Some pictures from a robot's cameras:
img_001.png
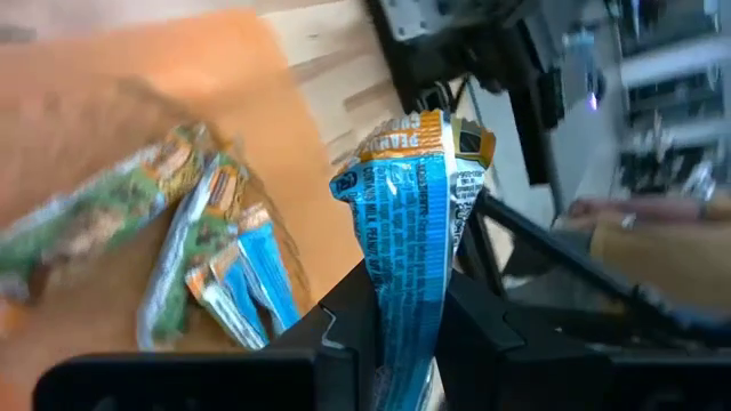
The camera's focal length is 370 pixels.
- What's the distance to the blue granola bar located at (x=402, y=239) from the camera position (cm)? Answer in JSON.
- {"estimate_cm": 7.6}
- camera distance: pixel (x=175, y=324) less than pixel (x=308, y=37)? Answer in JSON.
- {"estimate": true}
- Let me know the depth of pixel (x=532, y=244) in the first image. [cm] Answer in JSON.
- {"estimate_cm": 42.8}
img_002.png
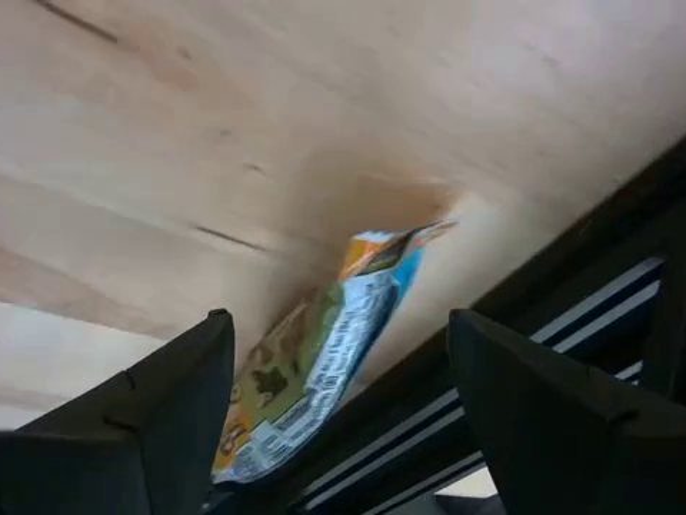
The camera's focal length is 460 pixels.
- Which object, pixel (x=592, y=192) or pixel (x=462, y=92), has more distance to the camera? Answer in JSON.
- {"estimate": "pixel (x=592, y=192)"}
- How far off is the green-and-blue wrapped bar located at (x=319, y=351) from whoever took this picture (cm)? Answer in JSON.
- {"estimate_cm": 12.0}
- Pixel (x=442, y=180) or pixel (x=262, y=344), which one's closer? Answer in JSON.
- {"estimate": "pixel (x=442, y=180)"}
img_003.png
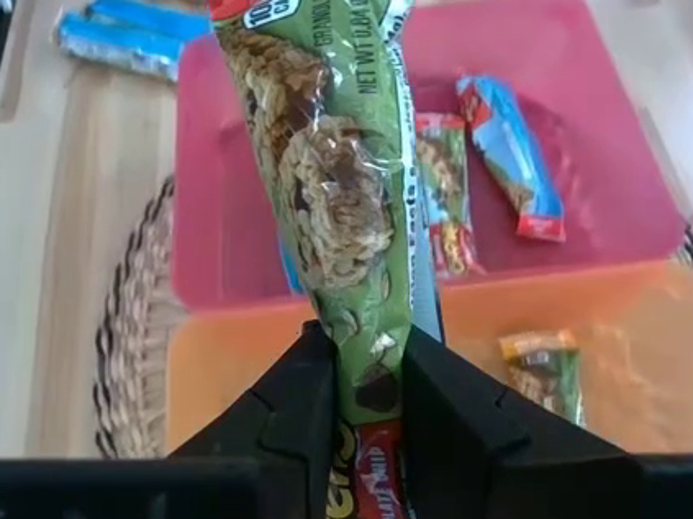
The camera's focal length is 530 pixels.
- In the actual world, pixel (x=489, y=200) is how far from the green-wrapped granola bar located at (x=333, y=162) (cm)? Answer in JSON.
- {"estimate_cm": 27.3}
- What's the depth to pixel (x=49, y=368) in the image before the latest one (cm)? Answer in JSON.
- {"estimate_cm": 14.5}
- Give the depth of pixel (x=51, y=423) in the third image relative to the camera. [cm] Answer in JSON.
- {"estimate_cm": 30.5}
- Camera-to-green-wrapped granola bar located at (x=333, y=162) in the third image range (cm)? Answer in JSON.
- {"estimate_cm": 8.7}
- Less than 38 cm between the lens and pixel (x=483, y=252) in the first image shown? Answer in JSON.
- {"estimate": false}
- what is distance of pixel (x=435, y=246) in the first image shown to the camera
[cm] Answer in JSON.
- {"estimate_cm": 7.7}
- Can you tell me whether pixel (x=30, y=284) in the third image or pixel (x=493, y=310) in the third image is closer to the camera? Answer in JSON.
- {"estimate": "pixel (x=493, y=310) in the third image"}
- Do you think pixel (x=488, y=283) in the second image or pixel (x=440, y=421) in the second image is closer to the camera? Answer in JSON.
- {"estimate": "pixel (x=488, y=283) in the second image"}
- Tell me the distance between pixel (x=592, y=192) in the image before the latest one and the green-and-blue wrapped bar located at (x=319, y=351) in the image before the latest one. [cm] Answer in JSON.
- {"estimate_cm": 8.4}
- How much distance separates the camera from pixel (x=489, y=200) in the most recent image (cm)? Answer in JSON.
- {"estimate_cm": 34.3}
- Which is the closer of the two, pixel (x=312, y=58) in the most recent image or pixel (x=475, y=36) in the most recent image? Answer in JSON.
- {"estimate": "pixel (x=312, y=58) in the most recent image"}
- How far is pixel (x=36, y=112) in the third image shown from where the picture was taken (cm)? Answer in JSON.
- {"estimate_cm": 40.6}
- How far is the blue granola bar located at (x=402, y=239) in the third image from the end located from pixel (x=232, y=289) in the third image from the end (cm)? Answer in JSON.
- {"estimate_cm": 17.2}
